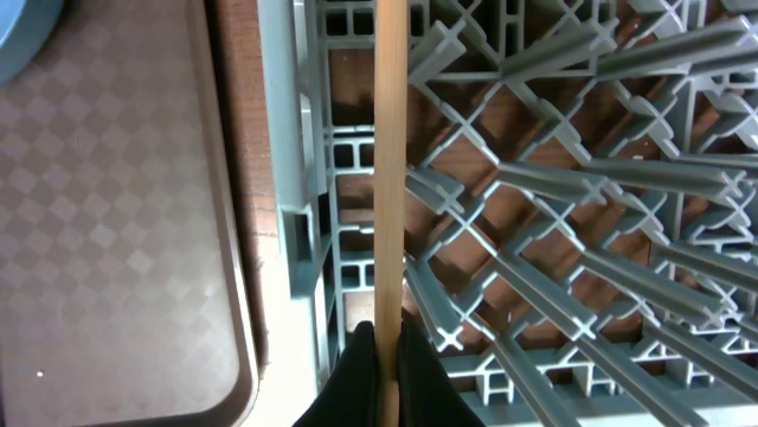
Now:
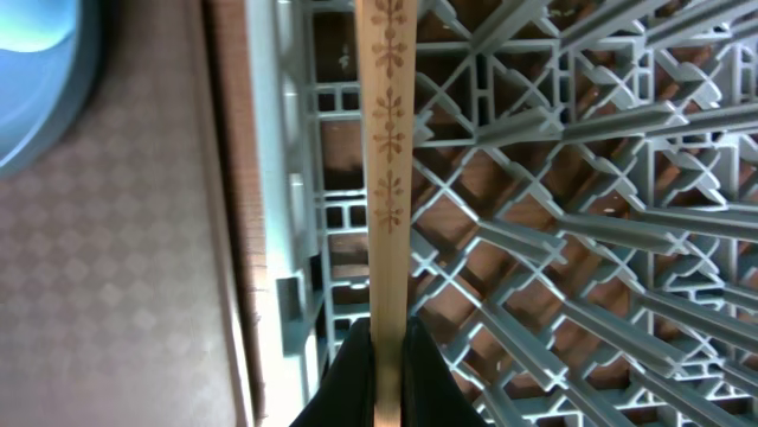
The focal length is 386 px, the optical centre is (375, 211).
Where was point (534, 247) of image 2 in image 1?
[568, 186]
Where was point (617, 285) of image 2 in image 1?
[639, 237]
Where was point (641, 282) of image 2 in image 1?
[666, 234]
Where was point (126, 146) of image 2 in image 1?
[111, 71]
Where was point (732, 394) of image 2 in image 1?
[746, 349]
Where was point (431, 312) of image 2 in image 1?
[443, 261]
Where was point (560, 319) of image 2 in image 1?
[578, 270]
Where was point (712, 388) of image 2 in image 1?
[726, 343]
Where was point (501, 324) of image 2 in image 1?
[519, 272]
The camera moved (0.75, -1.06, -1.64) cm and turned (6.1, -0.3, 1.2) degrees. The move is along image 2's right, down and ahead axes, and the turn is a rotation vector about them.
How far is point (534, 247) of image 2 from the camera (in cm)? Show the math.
Same point in image 1: (568, 186)
Lens distortion: small
Without the rotation = (568, 186) rotated by (-6.1, 0.3, -1.2) degrees = (570, 223)
Shift in x = 570 - 534 = 36 px
Pixels from centre = 570 - 375 = 195 px
Depth = (focal length × move right - pixels from centre × move ahead) / shift = (386 × 0.75 - 195 × (-1.64)) / 36 = (289.5 - (-319.8)) / 36 = 609.3 / 36 = 16.9 cm
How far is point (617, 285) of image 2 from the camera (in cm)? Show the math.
Same point in image 1: (639, 237)
Lens distortion: small
Without the rotation = (639, 237) rotated by (-6.1, 0.3, -1.2) degrees = (646, 273)
Shift in x = 646 - 617 = 29 px
Pixels from centre = 646 - 375 = 271 px
Depth = (focal length × move right - pixels from centre × move ahead) / shift = (386 × 0.75 - 271 × (-1.64)) / 29 = (289.5 - (-444.44)) / 29 = 733.94 / 29 = 25.3 cm
